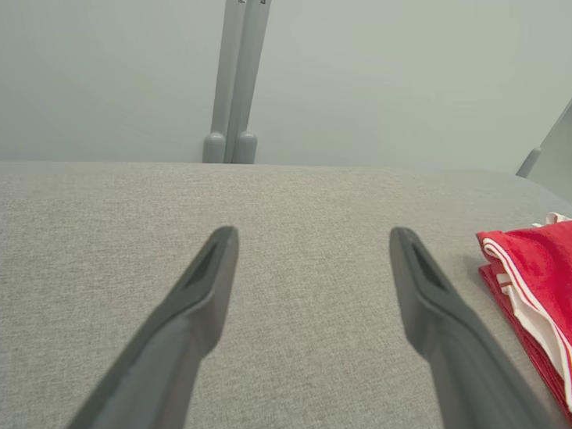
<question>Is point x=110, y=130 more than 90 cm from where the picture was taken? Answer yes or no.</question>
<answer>No.</answer>
